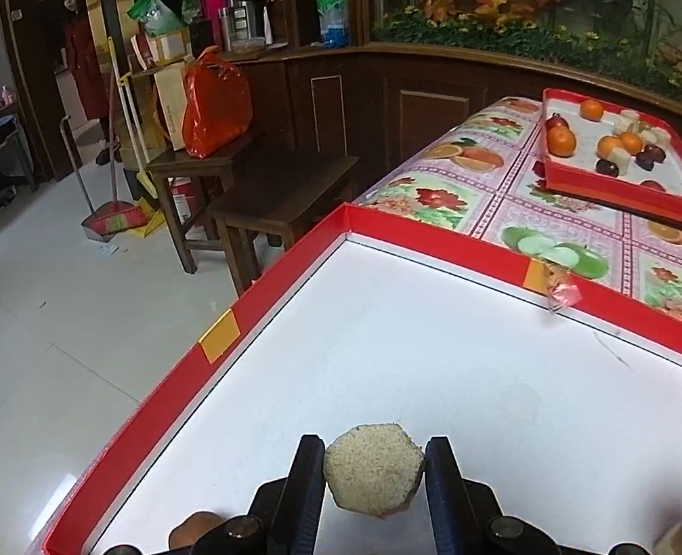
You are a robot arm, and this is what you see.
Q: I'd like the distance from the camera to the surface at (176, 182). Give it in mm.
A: 1605 millimeters.
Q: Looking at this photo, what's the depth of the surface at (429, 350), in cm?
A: Its depth is about 21.3 centimeters.
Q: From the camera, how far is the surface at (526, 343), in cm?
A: Maybe 21.3 centimeters.
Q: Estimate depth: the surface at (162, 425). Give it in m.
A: Somewhere near 0.173 meters.
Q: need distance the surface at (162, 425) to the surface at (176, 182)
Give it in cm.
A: Just about 162.0 centimeters.
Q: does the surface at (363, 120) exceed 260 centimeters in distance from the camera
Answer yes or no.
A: No
